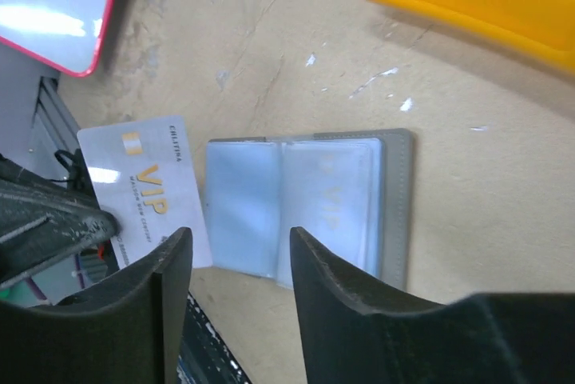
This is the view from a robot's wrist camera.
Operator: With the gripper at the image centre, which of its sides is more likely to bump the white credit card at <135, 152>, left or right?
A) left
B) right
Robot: A)
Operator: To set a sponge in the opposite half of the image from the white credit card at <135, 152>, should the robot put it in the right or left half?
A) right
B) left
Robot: A)
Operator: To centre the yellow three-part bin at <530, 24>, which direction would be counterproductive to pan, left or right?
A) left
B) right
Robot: A)
